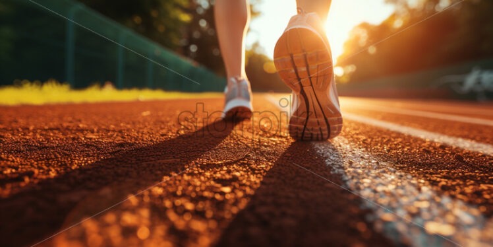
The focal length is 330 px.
the white running shoe at x=308, y=78 broader than 5 cm
1) No 2) Yes
2
Looking at this photo, what's the depth of the white running shoe at x=308, y=78?
1) 34.0 cm 2) 64.0 cm
2
How long is the white running shoe at x=308, y=78 at its longest point?
1) 26.0 cm 2) 44.2 cm 3) 128.1 cm 4) 75.3 cm
1
